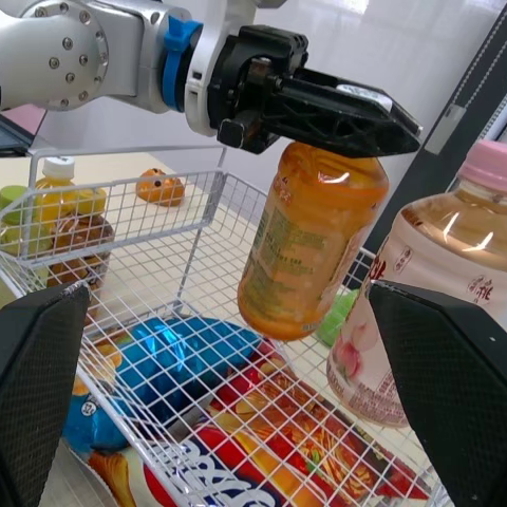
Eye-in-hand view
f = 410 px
- Which way, right or left, would the pink cap seen at (499, 166) travel in the picture if someone kicked it straight at the orange bottle seen at (325, 198)?
= left
- Which side of the frame should the arm head for if it wants to touch the pink cap seen at (499, 166): left or right?
= right
